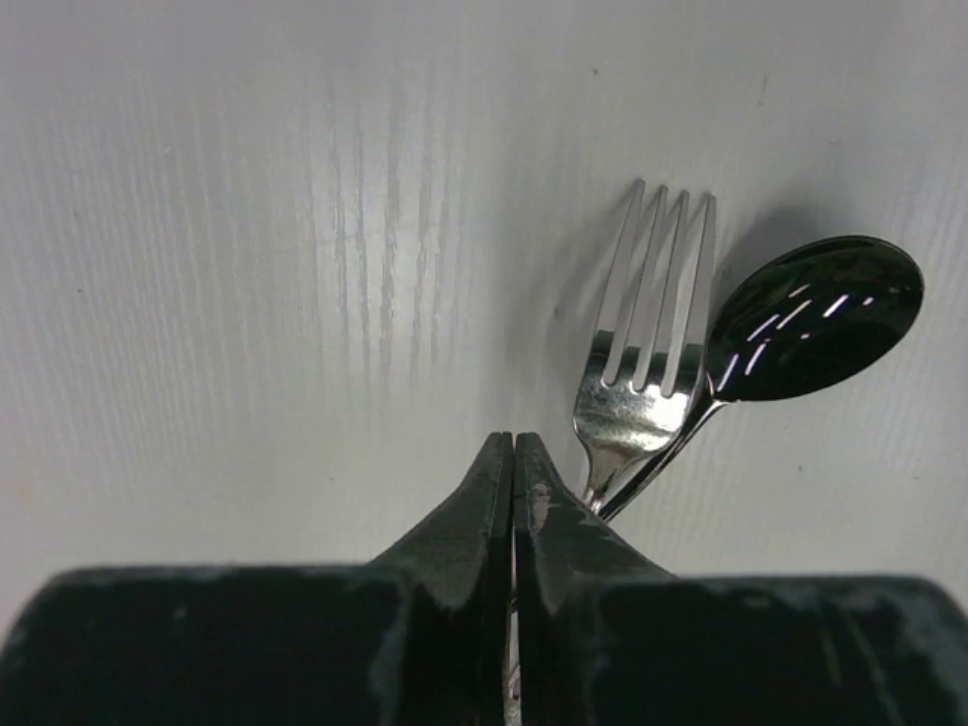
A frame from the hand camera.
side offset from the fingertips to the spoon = 7 cm to the right
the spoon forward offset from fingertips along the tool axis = 2 cm
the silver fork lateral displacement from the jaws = 3 cm to the right
